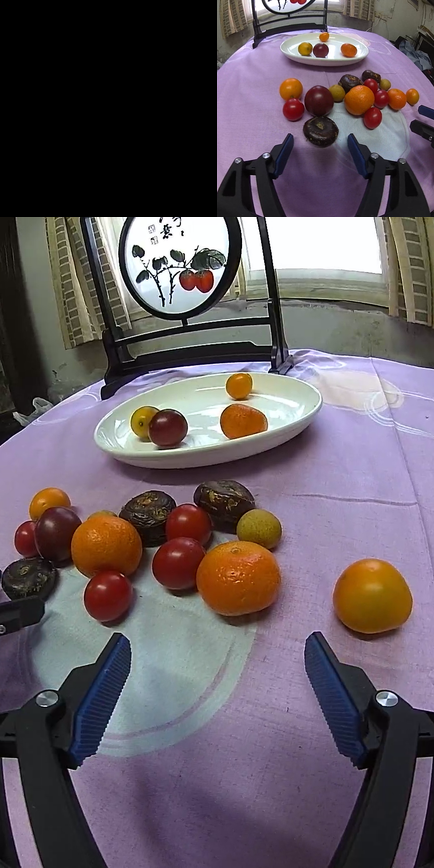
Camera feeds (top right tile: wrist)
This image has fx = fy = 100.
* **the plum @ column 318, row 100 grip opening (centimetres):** 3.8
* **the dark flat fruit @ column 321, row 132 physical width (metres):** 0.041
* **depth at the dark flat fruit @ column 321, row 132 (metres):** 0.111
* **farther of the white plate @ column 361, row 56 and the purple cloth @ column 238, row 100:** white plate
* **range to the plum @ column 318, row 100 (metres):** 0.126
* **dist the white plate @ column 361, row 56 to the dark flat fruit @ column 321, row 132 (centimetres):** 18.8
